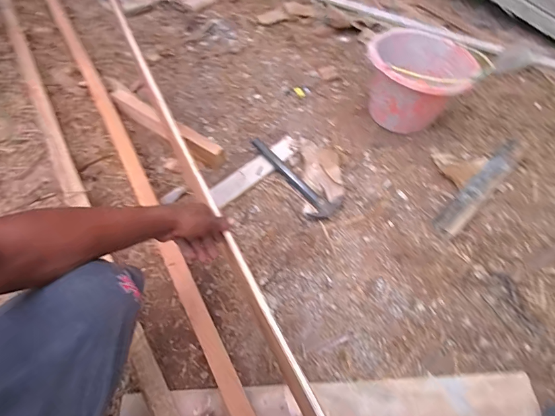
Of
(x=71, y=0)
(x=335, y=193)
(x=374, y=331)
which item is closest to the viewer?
(x=374, y=331)

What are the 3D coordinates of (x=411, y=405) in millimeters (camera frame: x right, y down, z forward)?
(245, 361, 671)

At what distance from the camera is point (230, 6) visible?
1.56 meters

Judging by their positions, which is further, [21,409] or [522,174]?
[522,174]

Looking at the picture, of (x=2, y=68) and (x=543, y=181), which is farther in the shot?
(x=2, y=68)

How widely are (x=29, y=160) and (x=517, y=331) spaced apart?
1.28 metres

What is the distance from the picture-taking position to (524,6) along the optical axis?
152.8 cm

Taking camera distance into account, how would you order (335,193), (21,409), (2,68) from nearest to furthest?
(21,409)
(335,193)
(2,68)

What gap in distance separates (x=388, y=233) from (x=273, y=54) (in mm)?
828

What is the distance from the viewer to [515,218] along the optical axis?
95.3 cm

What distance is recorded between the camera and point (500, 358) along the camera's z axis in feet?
2.44

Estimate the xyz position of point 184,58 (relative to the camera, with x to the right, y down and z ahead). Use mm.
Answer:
(-338, -541, 1332)

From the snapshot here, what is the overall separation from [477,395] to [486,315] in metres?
0.18

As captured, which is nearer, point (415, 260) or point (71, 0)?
point (415, 260)

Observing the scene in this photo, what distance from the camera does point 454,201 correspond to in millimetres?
938

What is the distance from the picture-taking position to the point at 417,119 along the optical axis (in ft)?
3.46

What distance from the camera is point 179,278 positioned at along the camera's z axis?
75.8cm

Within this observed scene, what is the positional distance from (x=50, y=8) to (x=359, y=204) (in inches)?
59.97

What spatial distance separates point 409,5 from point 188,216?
1.55 metres

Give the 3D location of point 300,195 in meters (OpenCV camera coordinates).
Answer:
(0.059, -0.034, 0.960)

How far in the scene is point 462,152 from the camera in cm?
108.5

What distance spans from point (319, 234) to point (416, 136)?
0.49 meters

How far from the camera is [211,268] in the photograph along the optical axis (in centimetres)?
83.4
